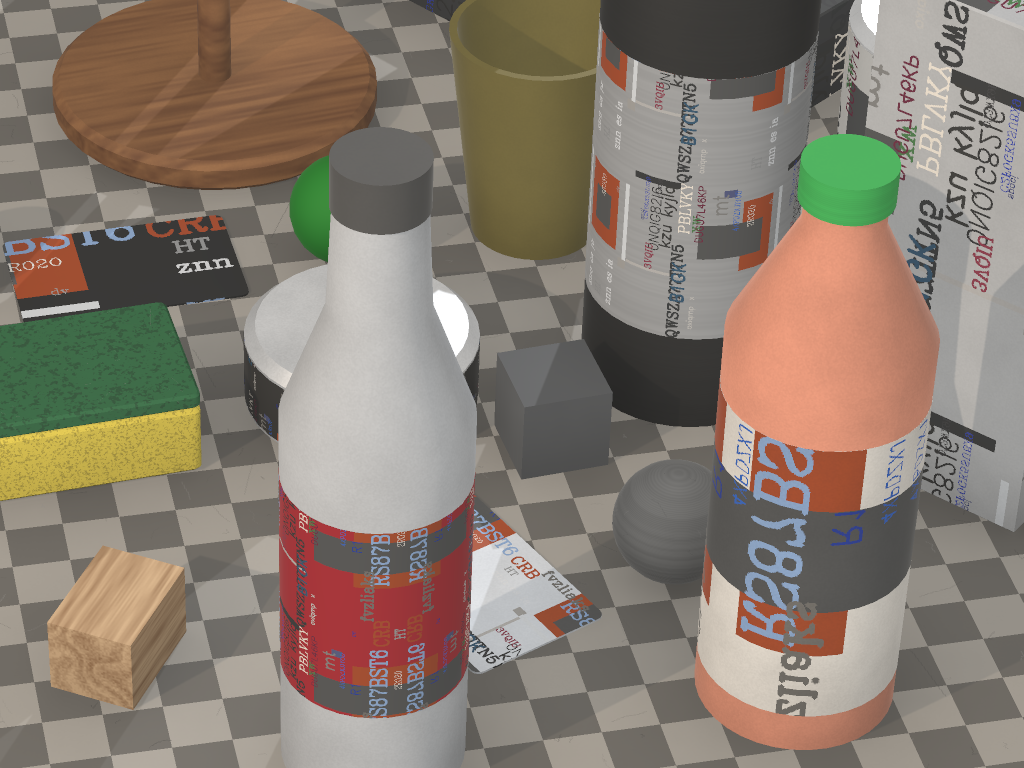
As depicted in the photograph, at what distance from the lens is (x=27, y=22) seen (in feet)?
4.97

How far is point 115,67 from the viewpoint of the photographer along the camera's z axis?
4.804 ft

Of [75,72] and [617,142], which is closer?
[617,142]

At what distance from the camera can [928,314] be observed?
1.11 meters

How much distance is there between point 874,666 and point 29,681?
0.912 ft

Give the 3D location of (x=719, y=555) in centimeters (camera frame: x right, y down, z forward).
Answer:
(6.6, 5.5, 115.4)

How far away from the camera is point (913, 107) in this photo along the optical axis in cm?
120.4

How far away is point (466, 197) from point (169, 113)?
124 millimetres

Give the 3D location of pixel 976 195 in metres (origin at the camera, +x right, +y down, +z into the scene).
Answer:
(0.155, -0.063, 1.206)

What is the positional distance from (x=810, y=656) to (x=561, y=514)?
14.6 centimetres

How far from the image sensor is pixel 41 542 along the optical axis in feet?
4.10

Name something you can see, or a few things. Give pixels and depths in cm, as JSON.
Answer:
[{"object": "cup", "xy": [527, 120], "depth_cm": 134.3}, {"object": "block", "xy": [117, 627], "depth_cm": 117.4}]

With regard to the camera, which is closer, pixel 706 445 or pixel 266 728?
pixel 266 728

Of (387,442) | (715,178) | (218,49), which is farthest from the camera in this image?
(218,49)

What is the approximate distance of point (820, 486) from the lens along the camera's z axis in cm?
111.2

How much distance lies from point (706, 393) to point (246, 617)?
0.640 feet

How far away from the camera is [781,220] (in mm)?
1273

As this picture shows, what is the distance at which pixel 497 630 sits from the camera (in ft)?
4.00
